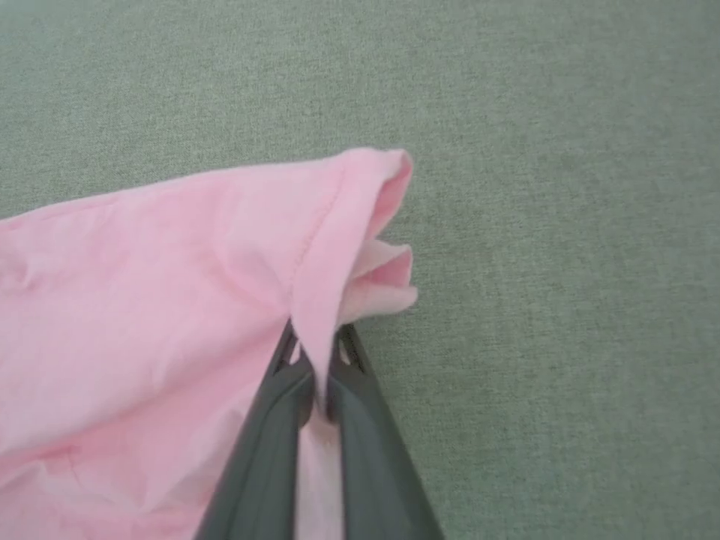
Of the spot at (114, 36) and the spot at (522, 242), the more remote from the camera is the spot at (114, 36).
Relative to the camera, the spot at (586, 462) sits at a depth of 13.9 centimetres.
In this image, the spot at (601, 63) is behind the spot at (619, 246) by roughly 3.2 centimetres.
The spot at (460, 200) sits 16.7 centimetres from the camera.
As far as I can tell, the spot at (523, 286) is 15.6 centimetres from the camera.
In the real scene, the spot at (523, 286) and the spot at (601, 63) are separated by 12.9 centimetres, point to point.
